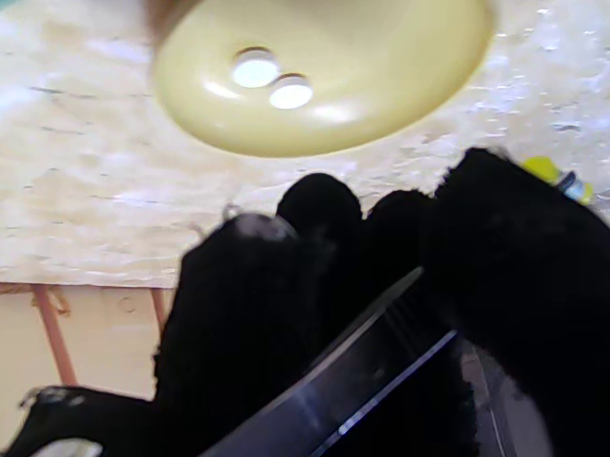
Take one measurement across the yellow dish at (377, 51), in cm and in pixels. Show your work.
Physical size ≈ 9.8 cm
Edge pixels: (152, 63), (481, 63)
Size in pixels = 481 - 152 = 329 px
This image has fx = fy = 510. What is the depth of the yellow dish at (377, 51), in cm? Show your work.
Distance = focal length × physical size / size in pixels = 510 × 9.8 / 329 = 15.2 cm
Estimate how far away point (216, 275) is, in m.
0.079
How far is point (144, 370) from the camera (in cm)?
44.8
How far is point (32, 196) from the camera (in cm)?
25.7
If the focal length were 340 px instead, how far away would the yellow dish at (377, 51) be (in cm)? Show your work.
Distance = focal length × physical size / size in pixels = 340 × 9.8 / 329 = 10.1 cm
